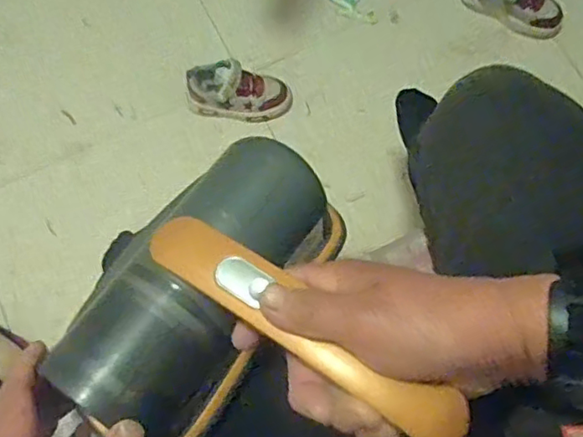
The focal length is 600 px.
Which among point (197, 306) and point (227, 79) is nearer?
point (197, 306)

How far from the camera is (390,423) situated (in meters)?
0.264

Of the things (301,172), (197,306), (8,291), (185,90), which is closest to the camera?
(197,306)

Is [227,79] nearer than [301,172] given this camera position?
No

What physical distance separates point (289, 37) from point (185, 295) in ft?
3.501

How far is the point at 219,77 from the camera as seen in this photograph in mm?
1143

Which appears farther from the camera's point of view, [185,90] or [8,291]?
[185,90]

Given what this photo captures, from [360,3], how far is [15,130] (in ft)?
2.524

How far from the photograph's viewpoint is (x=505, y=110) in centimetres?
46.2

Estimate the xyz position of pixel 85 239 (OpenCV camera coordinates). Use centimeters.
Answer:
(-39.7, 4.1, 113.9)

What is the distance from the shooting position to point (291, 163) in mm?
340

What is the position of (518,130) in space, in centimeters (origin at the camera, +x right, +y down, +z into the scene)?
(16.8, -6.6, 45.6)

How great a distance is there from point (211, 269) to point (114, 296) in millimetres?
55

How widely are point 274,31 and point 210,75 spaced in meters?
0.218

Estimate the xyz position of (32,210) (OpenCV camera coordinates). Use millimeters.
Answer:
(-497, -15, 1129)

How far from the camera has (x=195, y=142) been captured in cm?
122.0

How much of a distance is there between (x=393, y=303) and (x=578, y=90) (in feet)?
3.936

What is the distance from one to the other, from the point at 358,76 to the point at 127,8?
1.718 feet

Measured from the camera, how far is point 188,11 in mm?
1299

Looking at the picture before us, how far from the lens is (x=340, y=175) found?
118.6 centimetres

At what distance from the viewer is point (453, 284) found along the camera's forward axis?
25.0cm

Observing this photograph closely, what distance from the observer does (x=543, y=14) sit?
1.237 m

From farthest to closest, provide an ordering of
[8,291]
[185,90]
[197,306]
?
[185,90], [8,291], [197,306]
